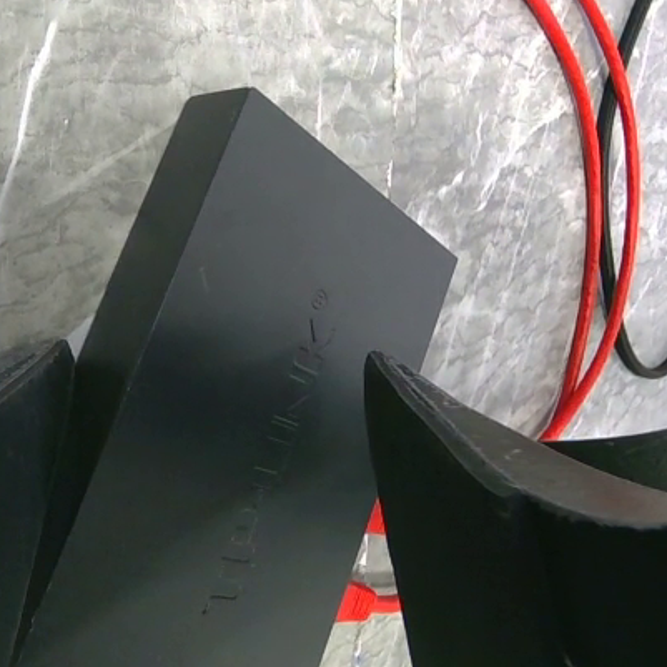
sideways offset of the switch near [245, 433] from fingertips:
0.7 centimetres to the right
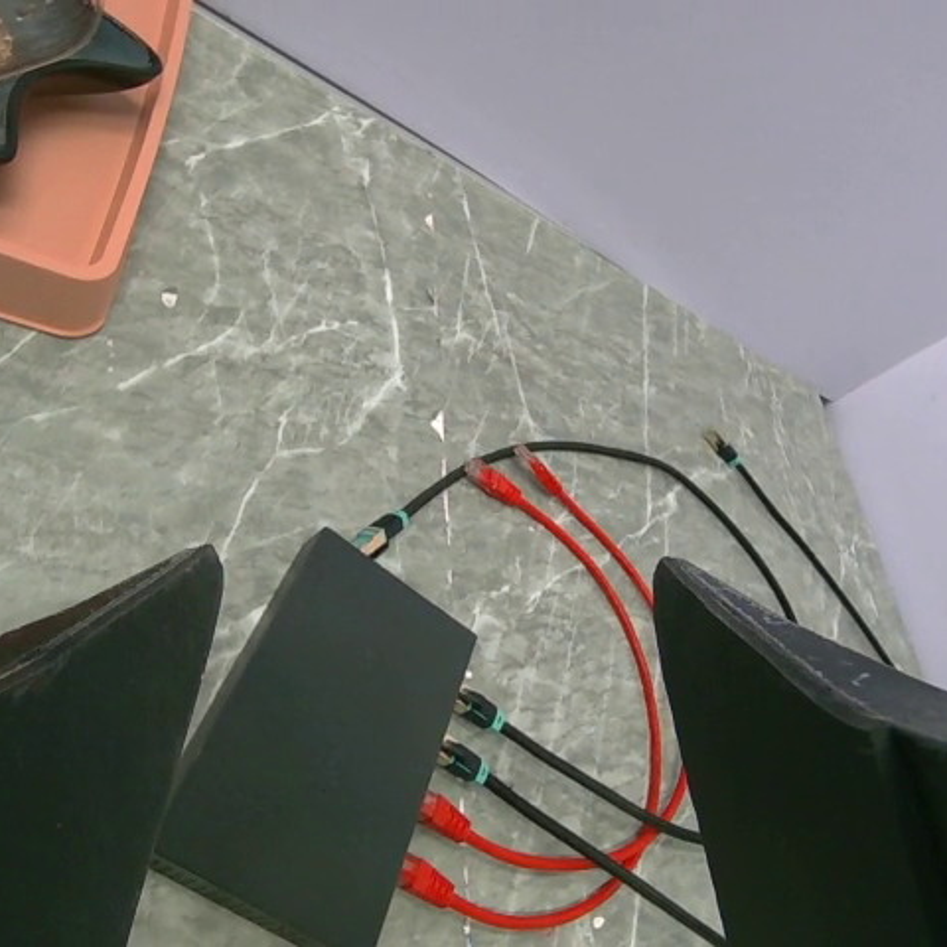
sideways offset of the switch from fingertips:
5.5 centimetres to the left
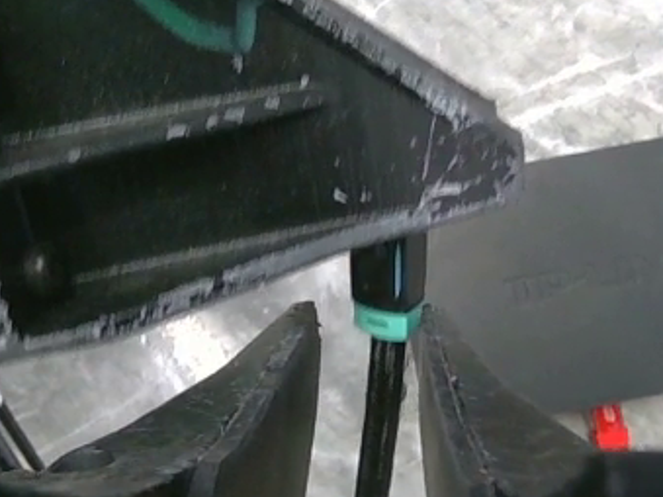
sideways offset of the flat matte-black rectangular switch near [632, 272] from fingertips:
9.9 centimetres to the right
